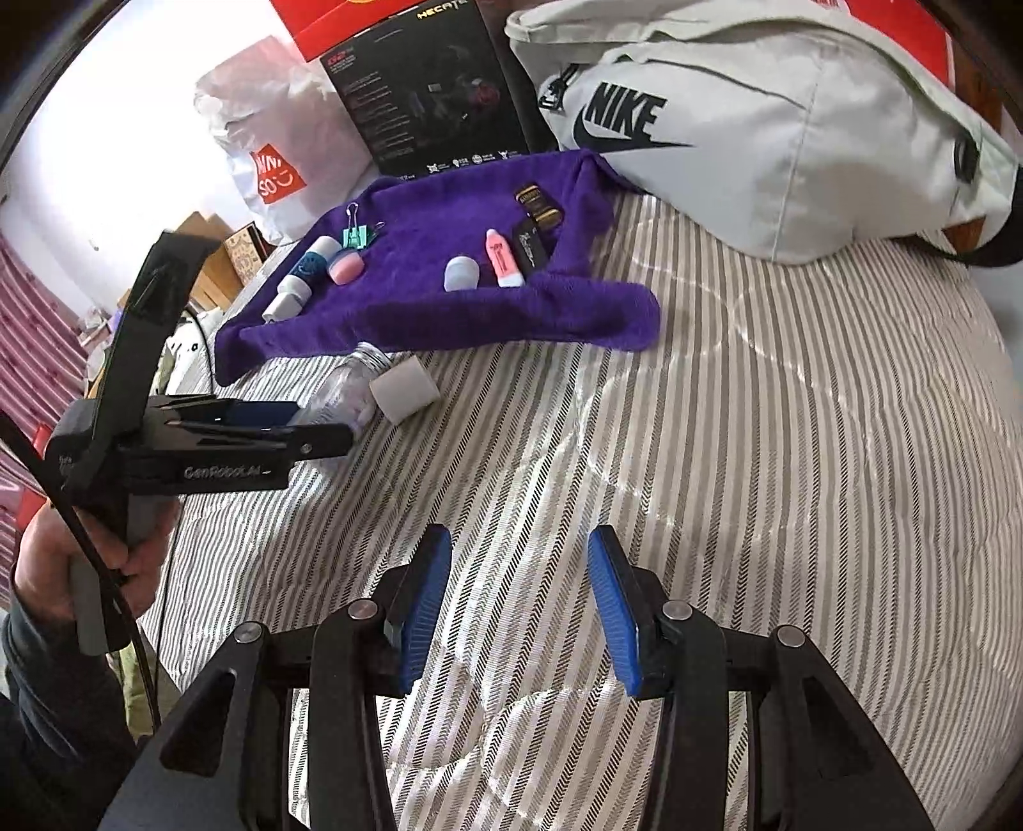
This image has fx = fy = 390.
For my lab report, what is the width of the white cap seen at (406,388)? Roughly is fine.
3 centimeters

